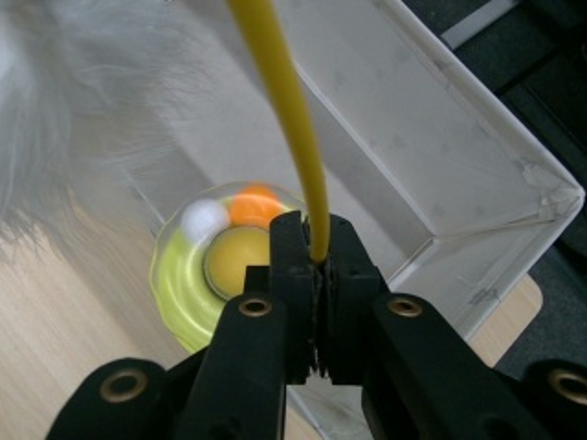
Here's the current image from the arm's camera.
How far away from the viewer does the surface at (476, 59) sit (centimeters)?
That's 138.1 centimeters.
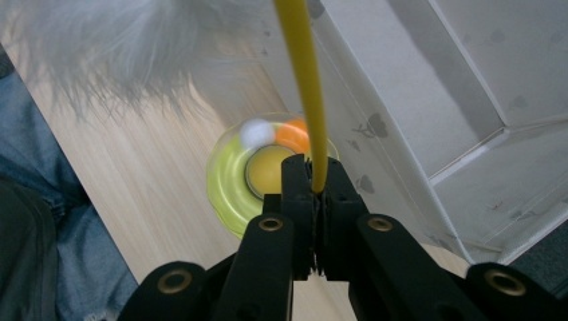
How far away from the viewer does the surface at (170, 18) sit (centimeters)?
That's 38.4 centimeters.
